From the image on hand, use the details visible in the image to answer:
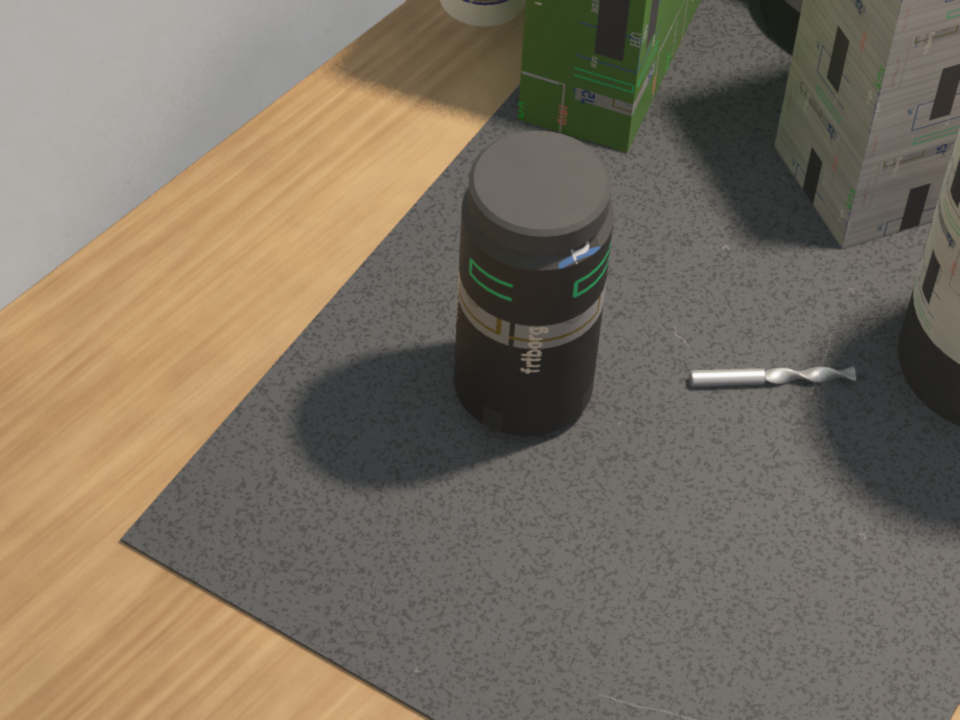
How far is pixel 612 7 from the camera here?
3.541ft

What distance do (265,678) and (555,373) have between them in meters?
0.18

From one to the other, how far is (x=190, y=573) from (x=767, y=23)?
437 mm

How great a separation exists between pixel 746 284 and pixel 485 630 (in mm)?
230

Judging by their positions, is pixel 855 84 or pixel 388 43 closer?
pixel 855 84

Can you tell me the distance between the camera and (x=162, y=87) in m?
2.32

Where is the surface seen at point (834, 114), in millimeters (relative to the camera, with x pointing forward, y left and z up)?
(1081, -165, 115)

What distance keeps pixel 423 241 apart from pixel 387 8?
132.6 centimetres

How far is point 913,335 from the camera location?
3.441ft

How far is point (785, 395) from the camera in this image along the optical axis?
106.0 centimetres

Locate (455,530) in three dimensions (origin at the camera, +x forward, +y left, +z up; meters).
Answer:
(1.008, 0.011, -0.074)

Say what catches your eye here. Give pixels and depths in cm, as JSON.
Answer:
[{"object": "jar", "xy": [531, 282], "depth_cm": 94.9}]

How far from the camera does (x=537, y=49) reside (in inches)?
44.02

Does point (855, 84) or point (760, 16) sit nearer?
point (855, 84)

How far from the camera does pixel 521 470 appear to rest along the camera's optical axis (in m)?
1.03

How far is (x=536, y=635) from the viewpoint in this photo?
0.98 meters

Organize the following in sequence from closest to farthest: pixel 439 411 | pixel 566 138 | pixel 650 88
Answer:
1. pixel 566 138
2. pixel 439 411
3. pixel 650 88

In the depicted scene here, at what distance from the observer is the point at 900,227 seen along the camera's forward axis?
1.12 m
